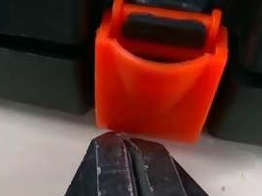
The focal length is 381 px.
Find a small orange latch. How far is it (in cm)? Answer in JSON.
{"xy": [157, 82], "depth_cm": 7.6}
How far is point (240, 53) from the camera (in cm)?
7.8
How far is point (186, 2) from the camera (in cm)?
7.6
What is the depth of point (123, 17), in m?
0.08
